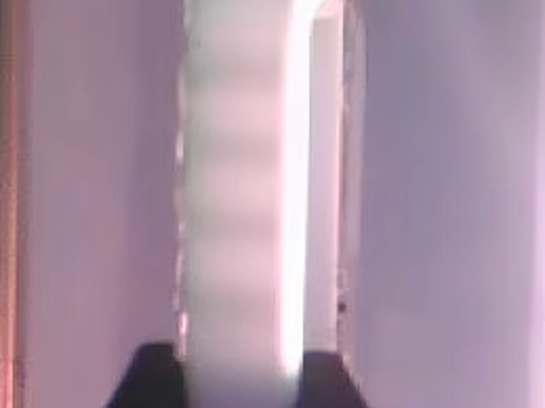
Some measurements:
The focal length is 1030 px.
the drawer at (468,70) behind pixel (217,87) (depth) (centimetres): 11.1
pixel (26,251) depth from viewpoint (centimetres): 23.2
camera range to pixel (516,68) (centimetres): 21.6
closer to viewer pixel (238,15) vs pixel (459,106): pixel (238,15)
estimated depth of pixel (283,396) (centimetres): 10.2
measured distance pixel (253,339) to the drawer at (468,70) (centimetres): 12.8
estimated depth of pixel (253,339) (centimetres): 10.3
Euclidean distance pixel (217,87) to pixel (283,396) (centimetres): 3.1
